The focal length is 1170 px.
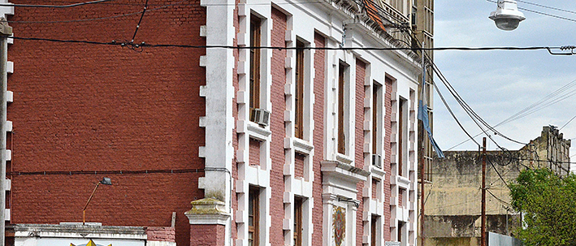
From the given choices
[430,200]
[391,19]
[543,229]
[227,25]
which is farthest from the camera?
[430,200]

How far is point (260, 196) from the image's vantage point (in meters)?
25.5

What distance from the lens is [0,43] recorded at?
19.1 m

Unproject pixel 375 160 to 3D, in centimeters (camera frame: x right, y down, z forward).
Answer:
(250, 106, 3325)

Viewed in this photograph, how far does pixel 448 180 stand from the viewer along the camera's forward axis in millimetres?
70750

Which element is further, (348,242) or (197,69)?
(348,242)

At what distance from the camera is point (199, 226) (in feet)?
73.9

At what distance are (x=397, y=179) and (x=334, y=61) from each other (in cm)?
690

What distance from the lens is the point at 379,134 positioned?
33906 mm

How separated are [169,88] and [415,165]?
1513 cm

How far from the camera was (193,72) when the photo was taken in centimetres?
2358

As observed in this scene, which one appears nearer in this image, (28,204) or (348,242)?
(28,204)

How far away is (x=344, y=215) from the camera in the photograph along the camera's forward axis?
101 feet

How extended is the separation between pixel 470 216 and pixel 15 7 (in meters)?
43.8

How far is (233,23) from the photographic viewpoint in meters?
23.8

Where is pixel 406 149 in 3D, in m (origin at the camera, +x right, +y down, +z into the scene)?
(3.71, 0.84, 36.53)

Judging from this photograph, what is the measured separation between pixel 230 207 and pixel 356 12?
9223 mm

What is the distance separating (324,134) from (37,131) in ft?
25.2

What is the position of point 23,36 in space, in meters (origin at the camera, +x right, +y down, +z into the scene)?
(-5.59, -1.84, 24.70)

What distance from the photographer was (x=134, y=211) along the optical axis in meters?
23.5

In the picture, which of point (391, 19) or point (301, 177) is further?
point (391, 19)

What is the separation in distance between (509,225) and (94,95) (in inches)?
1661

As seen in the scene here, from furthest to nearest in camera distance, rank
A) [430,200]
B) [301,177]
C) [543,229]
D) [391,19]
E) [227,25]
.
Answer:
[430,200] → [543,229] → [391,19] → [301,177] → [227,25]
